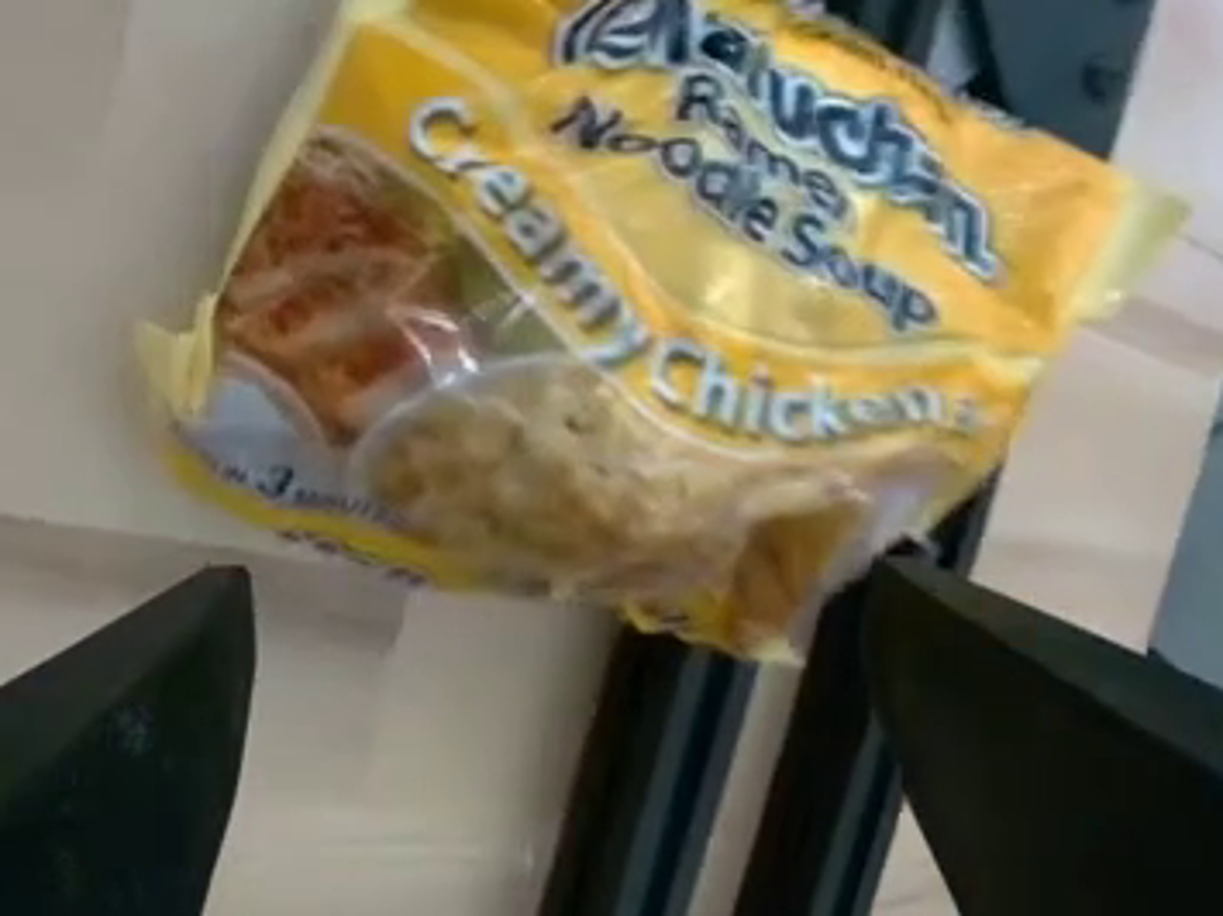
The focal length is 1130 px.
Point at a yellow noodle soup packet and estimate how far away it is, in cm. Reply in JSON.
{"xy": [666, 280], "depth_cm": 15.6}
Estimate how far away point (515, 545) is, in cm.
15.9
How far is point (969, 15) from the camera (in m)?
0.220
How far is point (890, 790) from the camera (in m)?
0.245
